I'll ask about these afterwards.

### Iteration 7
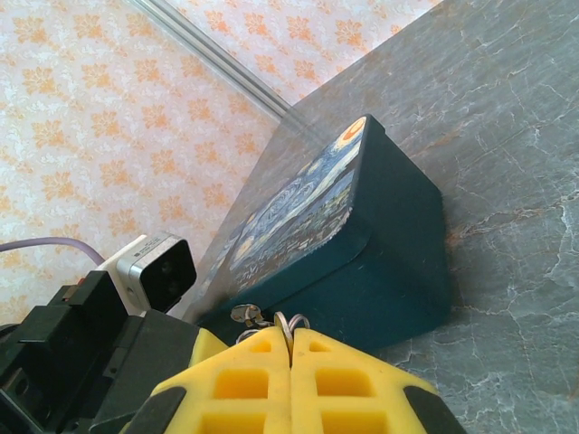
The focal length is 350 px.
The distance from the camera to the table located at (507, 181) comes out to 20.9 cm.

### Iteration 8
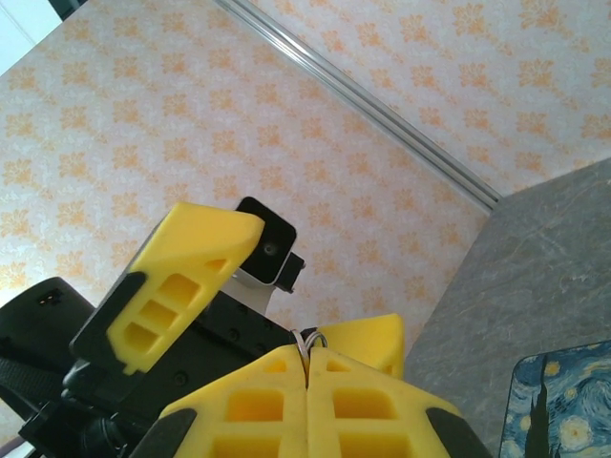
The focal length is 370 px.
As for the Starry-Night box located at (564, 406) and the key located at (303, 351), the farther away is the Starry-Night box.

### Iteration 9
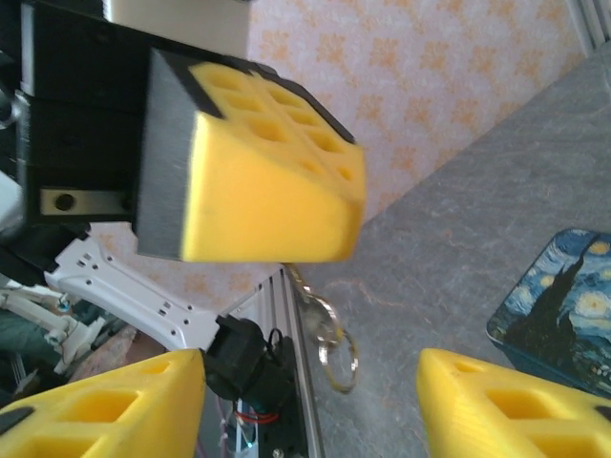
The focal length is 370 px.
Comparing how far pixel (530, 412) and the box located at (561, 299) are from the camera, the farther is the box located at (561, 299).

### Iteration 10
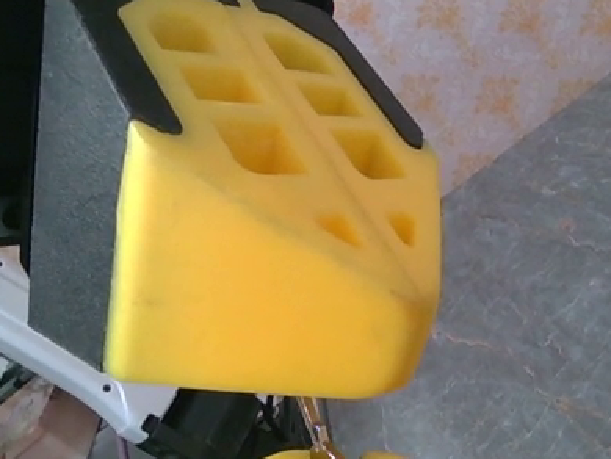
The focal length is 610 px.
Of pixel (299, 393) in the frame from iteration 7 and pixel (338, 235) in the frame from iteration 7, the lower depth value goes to pixel (299, 393) in the frame from iteration 7.
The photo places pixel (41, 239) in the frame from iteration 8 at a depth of 66.7 cm.
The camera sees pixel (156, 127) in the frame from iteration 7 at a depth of 71.4 cm.
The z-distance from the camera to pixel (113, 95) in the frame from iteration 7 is 68.0 cm.
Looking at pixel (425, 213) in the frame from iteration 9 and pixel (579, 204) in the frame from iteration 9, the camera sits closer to pixel (579, 204) in the frame from iteration 9.
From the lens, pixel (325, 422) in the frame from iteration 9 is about 44.7 cm away.
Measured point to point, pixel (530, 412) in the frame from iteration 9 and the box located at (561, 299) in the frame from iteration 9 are 27.1 cm apart.
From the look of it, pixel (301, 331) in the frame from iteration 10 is 7.1 cm from the camera.
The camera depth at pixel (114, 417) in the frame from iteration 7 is 13.7 cm.
